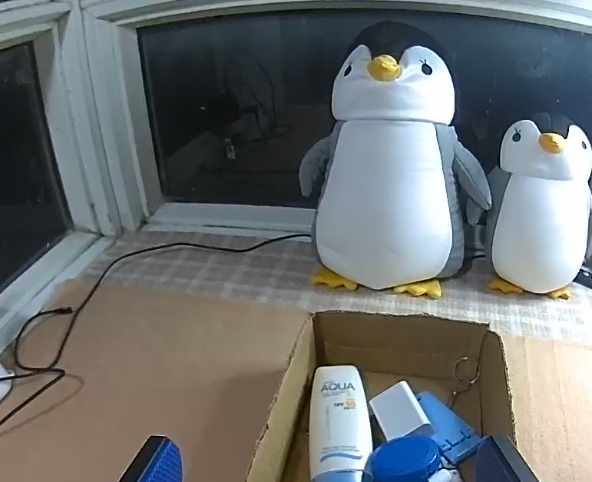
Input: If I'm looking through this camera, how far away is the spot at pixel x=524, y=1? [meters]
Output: 0.432 m
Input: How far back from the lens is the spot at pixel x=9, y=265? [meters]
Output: 0.576 m
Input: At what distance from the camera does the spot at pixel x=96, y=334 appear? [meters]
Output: 0.508 m
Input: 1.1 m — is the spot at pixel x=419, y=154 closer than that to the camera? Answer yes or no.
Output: yes
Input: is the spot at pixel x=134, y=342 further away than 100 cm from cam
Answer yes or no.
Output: no
